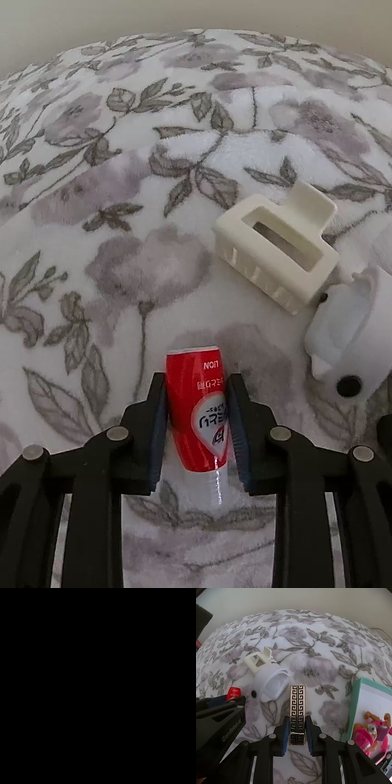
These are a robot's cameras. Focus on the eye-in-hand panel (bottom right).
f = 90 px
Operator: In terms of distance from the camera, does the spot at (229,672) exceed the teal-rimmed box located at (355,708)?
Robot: yes
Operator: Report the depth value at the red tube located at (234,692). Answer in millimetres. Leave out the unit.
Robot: 129
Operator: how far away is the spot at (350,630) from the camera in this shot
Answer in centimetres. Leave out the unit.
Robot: 19.9
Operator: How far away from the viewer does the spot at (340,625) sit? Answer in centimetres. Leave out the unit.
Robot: 21.1
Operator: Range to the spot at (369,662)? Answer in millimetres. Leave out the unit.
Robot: 149
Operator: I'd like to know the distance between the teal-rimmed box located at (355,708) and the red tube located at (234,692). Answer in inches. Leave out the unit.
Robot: 7.0
